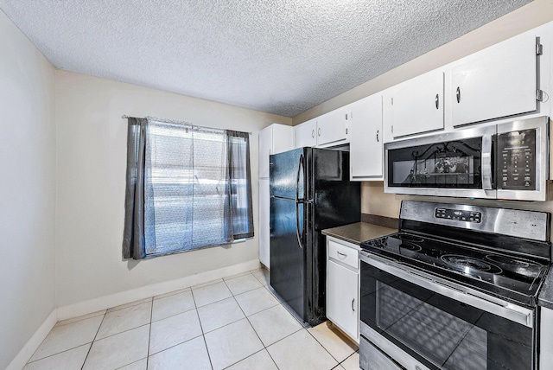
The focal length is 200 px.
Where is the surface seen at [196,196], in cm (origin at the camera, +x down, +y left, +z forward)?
(15, 104, 266)

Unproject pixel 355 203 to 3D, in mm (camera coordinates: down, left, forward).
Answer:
(204, -867, 2234)

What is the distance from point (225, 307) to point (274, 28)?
8.70ft

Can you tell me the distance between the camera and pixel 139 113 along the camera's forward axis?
2.38m

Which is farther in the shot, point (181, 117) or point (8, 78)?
point (181, 117)

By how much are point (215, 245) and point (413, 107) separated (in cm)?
267

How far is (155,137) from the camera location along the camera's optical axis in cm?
241

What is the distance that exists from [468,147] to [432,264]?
773 millimetres

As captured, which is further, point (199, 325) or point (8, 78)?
point (199, 325)

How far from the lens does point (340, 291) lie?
175 centimetres

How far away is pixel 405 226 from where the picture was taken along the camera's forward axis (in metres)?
1.79

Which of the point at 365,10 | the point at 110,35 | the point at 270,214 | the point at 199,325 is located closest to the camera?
the point at 365,10

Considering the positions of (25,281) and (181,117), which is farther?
(181,117)

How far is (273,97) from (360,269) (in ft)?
7.31

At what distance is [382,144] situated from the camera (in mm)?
1766

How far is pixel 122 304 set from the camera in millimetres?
2312

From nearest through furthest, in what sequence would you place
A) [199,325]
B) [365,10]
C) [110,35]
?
[365,10] → [110,35] → [199,325]

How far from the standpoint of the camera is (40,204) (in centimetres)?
178

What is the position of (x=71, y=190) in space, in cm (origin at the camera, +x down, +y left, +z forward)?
(6, 210, 209)

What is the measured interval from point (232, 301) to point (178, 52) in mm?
2580

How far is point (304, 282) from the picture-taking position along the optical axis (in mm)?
1929

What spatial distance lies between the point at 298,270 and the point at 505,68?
80.1 inches

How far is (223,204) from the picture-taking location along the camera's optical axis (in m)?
2.83
